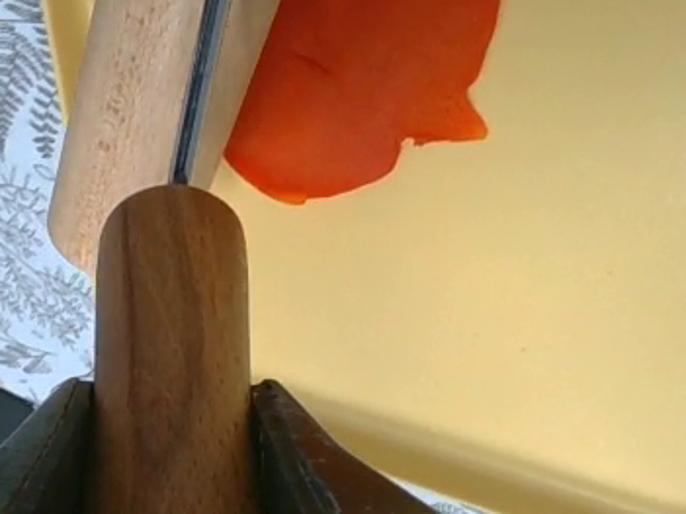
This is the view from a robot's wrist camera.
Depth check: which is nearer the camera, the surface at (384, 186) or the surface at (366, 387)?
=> surface at (384, 186)
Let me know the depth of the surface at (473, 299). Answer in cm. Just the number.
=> 24.7
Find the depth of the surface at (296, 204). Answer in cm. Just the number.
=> 25.1
